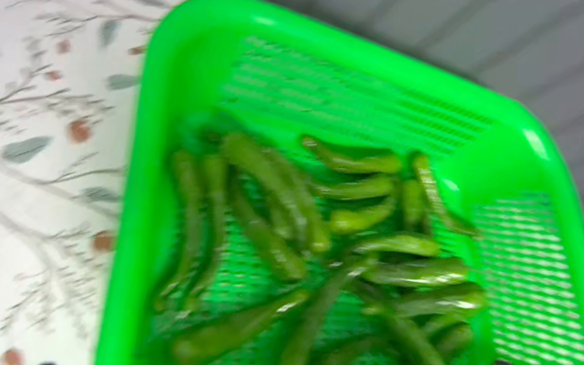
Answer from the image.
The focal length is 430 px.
> Which one is deeper in the image, point column 33, row 78 or point column 400, row 180?
point column 400, row 180
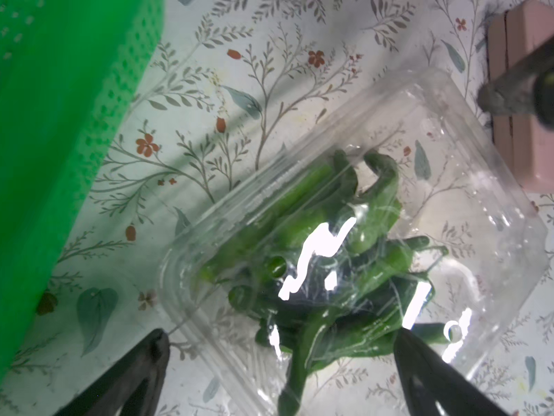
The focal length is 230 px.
> Which one is deeper in the image, point column 143, row 200 or point column 417, row 228?
point column 417, row 228
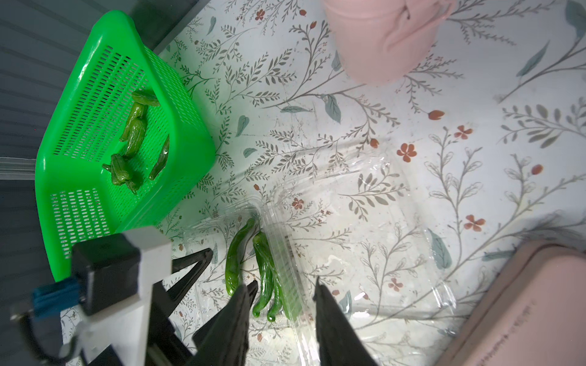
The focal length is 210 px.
> Which one is deeper in the image, point column 375, row 104 or point column 455, row 203?
point column 375, row 104
